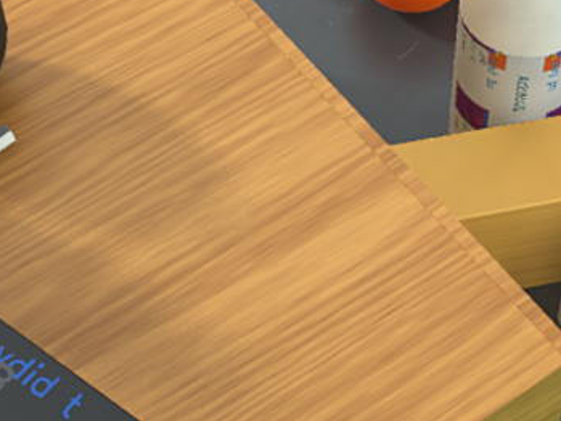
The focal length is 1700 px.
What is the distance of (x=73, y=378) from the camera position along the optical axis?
1.886 feet

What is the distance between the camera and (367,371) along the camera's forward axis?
619mm

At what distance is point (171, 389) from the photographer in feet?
2.03

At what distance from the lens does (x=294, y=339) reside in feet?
2.06

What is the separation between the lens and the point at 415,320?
63.1cm

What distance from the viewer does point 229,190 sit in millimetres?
667

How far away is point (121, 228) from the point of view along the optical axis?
0.66 metres

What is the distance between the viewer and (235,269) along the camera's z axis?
0.65 m
